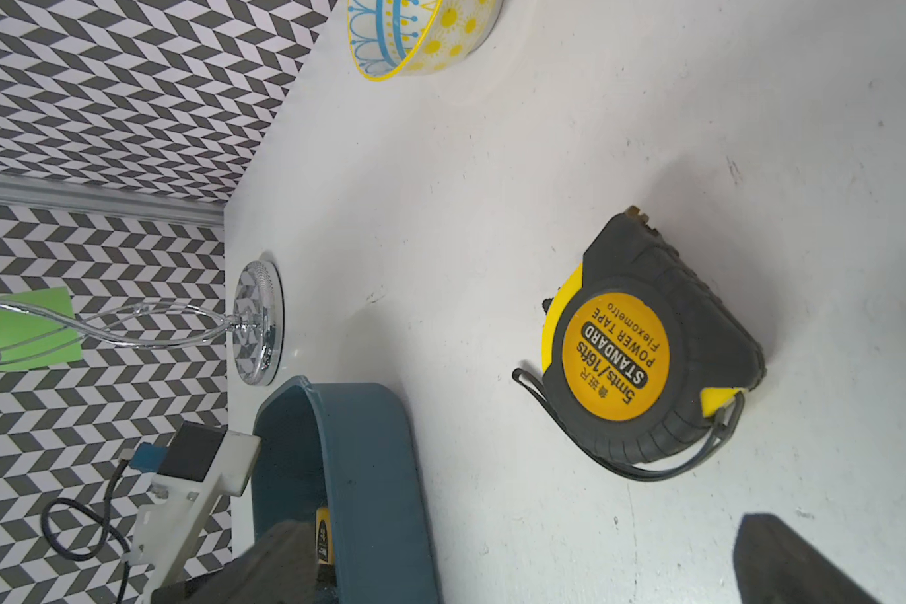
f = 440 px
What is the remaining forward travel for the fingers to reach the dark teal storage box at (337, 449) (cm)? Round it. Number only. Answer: 12
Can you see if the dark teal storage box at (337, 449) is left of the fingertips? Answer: Yes.
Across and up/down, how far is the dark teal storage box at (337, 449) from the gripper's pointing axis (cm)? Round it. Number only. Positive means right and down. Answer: (-9, 10)
